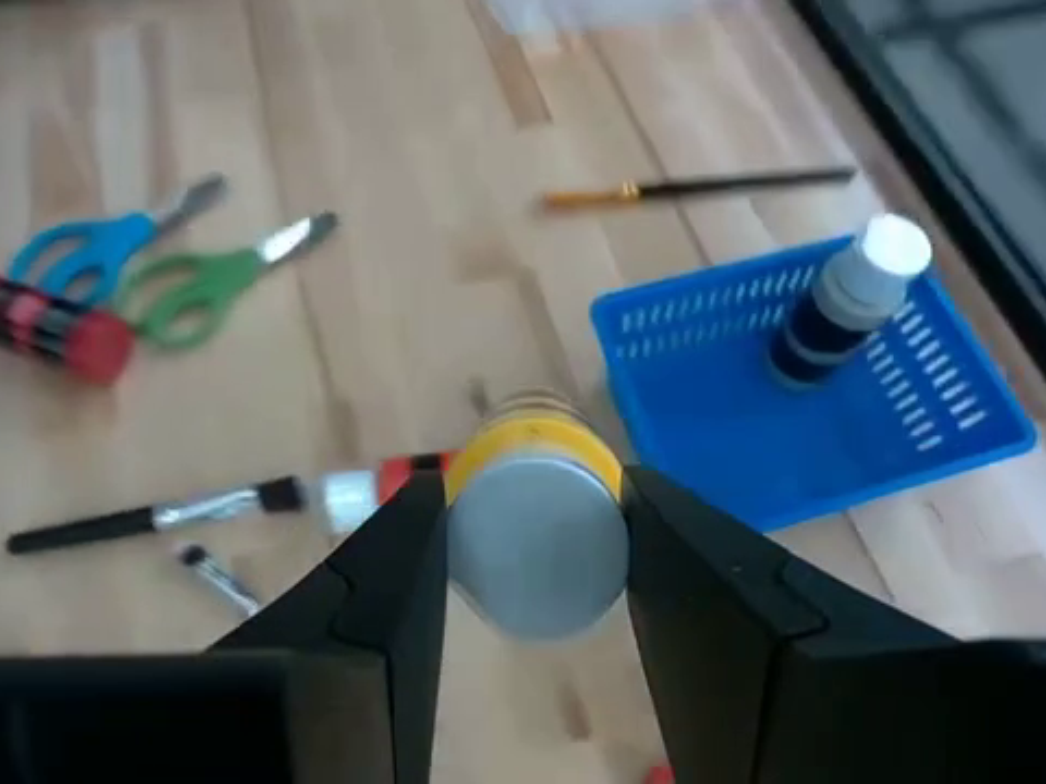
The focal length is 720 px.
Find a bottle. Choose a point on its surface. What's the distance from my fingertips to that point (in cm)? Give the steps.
Where the fingertips would meet: at (550, 507), depth ≈ 10.9 cm
Bottle: at (20, 319), depth ≈ 32.8 cm
Forward = object depth − fingertip depth = 32.8 − 10.9 = 21.9 cm
Right of the fingertips ≈ -22.4 cm
Down from the fingertips ≈ -5.0 cm
Distance = √(forward² + right² + down²) = √(21.9² + (-22.4)² + (-5.0)²) = 31.7 cm
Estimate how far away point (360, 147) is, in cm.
41.3
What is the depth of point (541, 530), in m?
0.092
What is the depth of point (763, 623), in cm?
6.2
